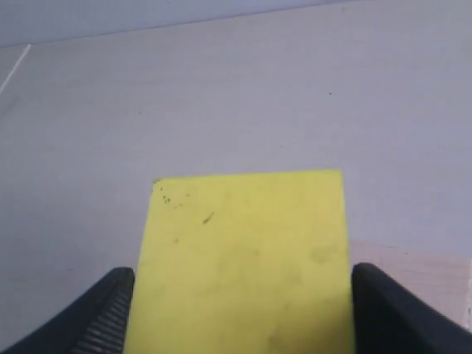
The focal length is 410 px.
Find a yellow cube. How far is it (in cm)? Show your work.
Pixel: (244, 285)
Opposite edges: (135, 282), (350, 282)
Size in the image = 350 − 135 = 215 px
Real size ≈ 5.8 cm
Distance = focal length × real size / size in the image = 410 × 5.8 / 215 = 11.1 cm
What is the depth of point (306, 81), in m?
0.42
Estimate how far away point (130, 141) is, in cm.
50.6
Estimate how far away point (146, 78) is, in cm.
55.3
